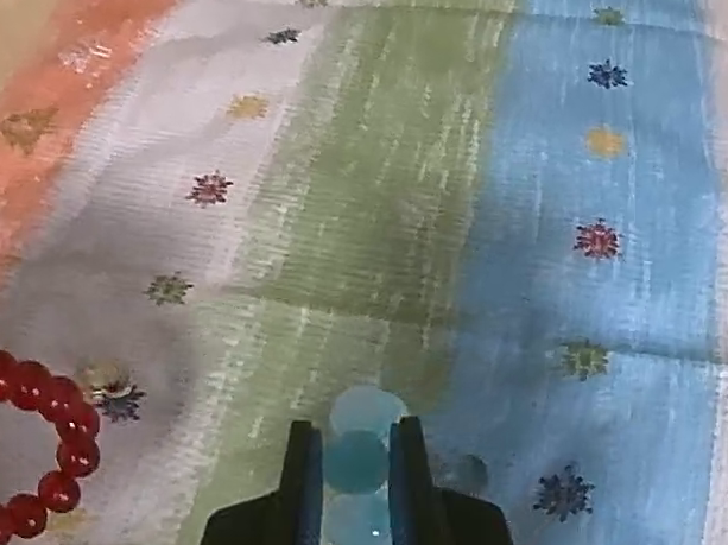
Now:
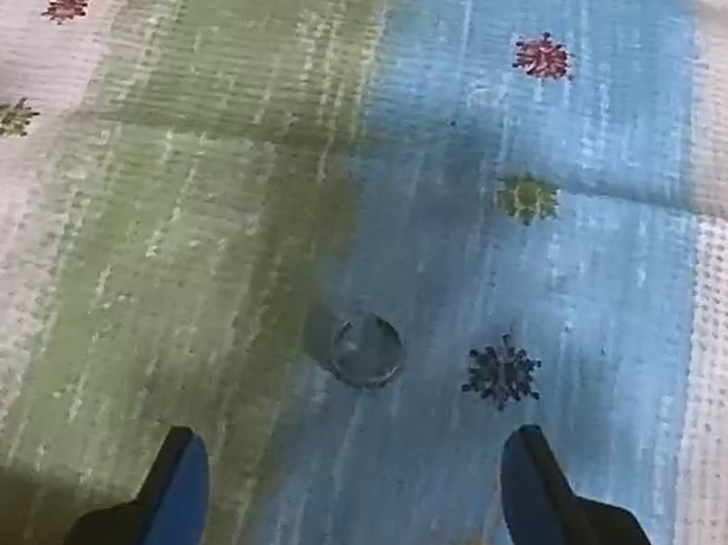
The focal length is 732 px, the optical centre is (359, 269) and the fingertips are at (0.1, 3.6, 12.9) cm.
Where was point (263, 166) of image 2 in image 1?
[379, 338]
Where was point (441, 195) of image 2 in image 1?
[517, 362]
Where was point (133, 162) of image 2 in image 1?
[275, 332]
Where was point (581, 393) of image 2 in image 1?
[623, 509]
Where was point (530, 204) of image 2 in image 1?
[586, 365]
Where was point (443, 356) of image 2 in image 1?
[519, 484]
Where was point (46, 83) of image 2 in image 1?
[196, 259]
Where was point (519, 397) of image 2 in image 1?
[576, 511]
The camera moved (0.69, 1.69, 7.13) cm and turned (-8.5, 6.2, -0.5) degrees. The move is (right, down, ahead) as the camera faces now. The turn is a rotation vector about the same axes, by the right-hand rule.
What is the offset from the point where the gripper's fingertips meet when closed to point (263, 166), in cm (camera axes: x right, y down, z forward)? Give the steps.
In image 1: (379, 338)
Lens distortion: small
With the camera's turn undone = (379, 338) rotated by (8.5, -6.2, 0.5) degrees = (299, 229)
Shift in y = 229 - 166 = 63 px
Pixels from centre = 229 - 269 = -40 px
Depth = (focal length * move down - pixels from centre * move ahead) / shift = (732 * 1.69 - (-40) * 7.13) / 63 = (1237.08 - (-285.2)) / 63 = 1522.28 / 63 = 24.2 cm
Right of the camera = (x - centre x) * depth / focal length = (263 - 359) * 24.2 / 732 = -3.2 cm
Down from the camera = (y - centre y) * depth / focal length = (166 - 269) * 24.2 / 732 = -3.4 cm
From the fingertips = (right, down, depth) - fingertips = (-3.2, -3.4, 24.2) - (0.1, 3.6, 12.9) = (-3.3, -7.0, 11.3) cm
Between the fingers? no
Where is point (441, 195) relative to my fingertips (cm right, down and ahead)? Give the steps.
In image 1: (517, 362)
Lens distortion: small
With the camera's turn undone = (517, 362) rotated by (8.5, -6.2, 0.5) degrees = (434, 253)
Shift in y = 253 - 195 = 58 px
Pixels from centre = 253 - 269 = -16 px
Depth = (focal length * move down - pixels from centre * move ahead) / shift = (732 * 1.69 - (-16) * 7.13) / 58 = (1237.08 - (-114.08)) / 58 = 1351.16 / 58 = 23.3 cm
Right of the camera = (x - centre x) * depth / focal length = (441 - 359) * 23.3 / 732 = 2.6 cm
Down from the camera = (y - centre y) * depth / focal length = (195 - 269) * 23.3 / 732 = -2.4 cm
From the fingertips = (right, down, depth) - fingertips = (2.6, -2.4, 23.3) - (0.1, 3.6, 12.9) = (2.5, -6.0, 10.4) cm
Between the fingers? no
